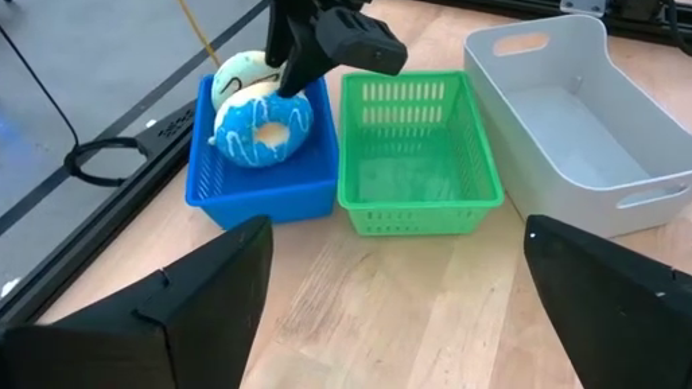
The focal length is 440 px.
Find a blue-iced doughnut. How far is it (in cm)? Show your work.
Location: (263, 124)
Edges: (220, 109), (303, 141)
Apparent size = sqrt((303 - 220)^2 + (141 - 109)^2) = 89 px
Physical size ≈ 7.4 cm
Depth = focal length * physical size / apparent size = 440 * 7.4 / 89 = 36.6 cm
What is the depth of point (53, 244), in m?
1.318
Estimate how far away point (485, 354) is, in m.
0.280
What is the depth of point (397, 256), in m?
0.333
